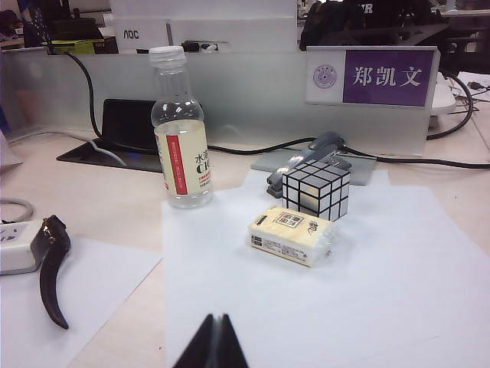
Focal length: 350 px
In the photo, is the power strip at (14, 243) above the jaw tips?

yes

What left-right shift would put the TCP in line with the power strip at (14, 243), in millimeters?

left: 242 mm

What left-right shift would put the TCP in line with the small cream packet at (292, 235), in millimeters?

right: 49 mm

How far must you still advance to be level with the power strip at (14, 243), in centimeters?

about 21.2 cm

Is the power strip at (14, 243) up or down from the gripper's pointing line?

down

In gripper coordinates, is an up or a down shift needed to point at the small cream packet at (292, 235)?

down

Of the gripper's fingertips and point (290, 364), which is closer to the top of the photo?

the gripper's fingertips

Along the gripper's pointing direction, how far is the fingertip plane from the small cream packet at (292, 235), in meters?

about 0.214 m

